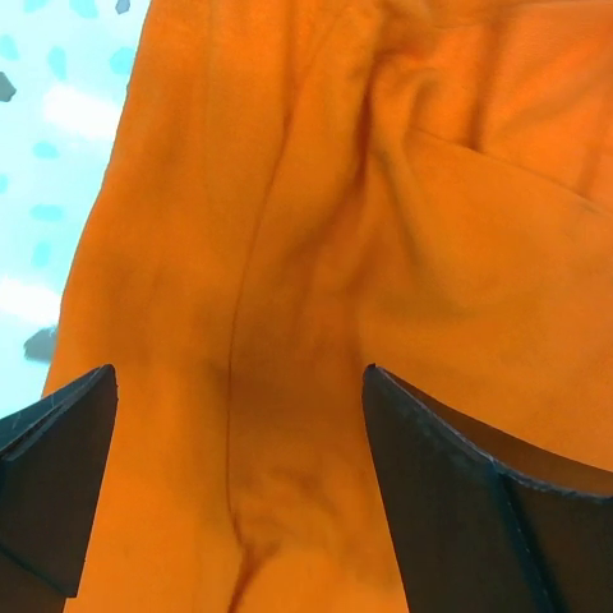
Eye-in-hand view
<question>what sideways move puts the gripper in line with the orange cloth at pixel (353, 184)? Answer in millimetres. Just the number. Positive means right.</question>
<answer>38</answer>
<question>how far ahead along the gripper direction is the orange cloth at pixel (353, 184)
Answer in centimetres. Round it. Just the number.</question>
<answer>6</answer>
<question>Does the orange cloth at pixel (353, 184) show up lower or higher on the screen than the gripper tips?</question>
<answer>higher</answer>
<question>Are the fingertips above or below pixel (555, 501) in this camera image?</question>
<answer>above</answer>
